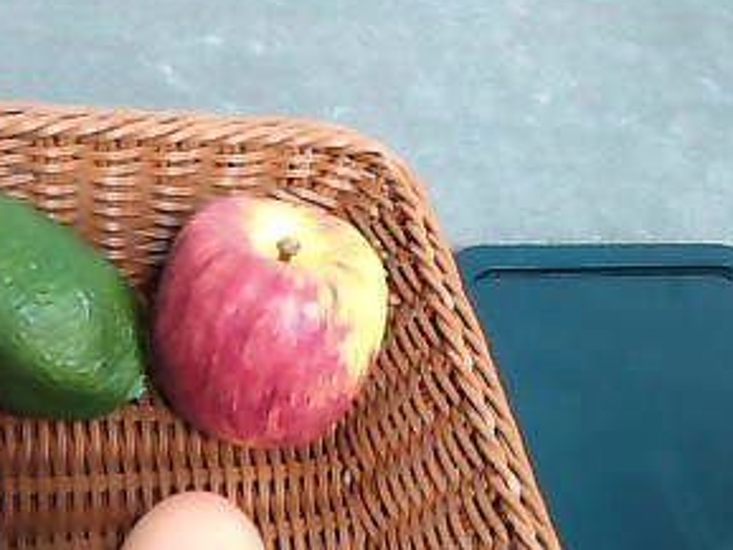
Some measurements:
How much distance separates the camera from the green avocado? Report lengths in centimetres. Round it. -> It's 32 centimeters away.
Give a pixel on a red apple, and its distance along the optical axis in centimetres. -> <270, 318>, 32 centimeters
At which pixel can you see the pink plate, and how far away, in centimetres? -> The camera can't see the pink plate from here.
Depth estimate for point <1, 383>, please. Report lengths in centimetres. Round it. -> Its depth is about 33 centimeters.
